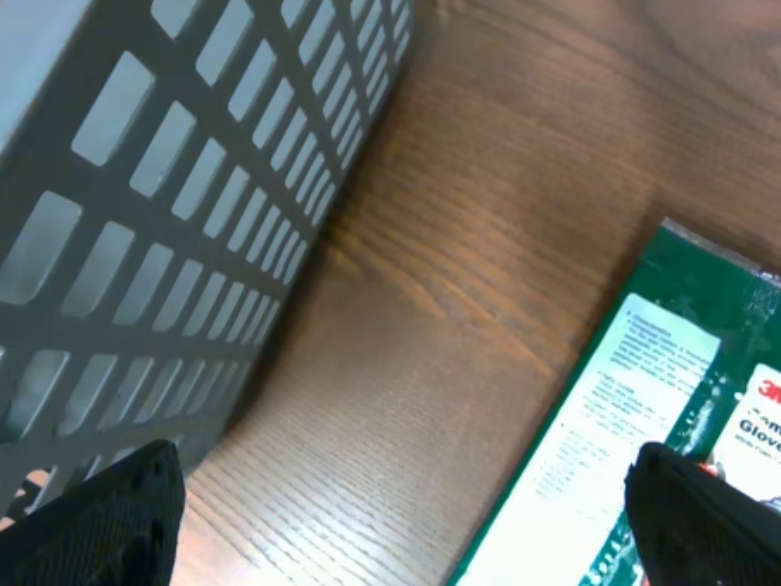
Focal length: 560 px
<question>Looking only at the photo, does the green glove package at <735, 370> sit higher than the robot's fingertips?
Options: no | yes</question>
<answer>yes</answer>
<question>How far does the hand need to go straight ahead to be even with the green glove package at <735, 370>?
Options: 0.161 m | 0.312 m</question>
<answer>0.161 m</answer>
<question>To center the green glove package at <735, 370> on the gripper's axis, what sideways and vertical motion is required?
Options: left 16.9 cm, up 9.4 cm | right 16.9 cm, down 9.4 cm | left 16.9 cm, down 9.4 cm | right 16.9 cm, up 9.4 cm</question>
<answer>right 16.9 cm, down 9.4 cm</answer>
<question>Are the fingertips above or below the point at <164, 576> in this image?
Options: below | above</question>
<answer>above</answer>
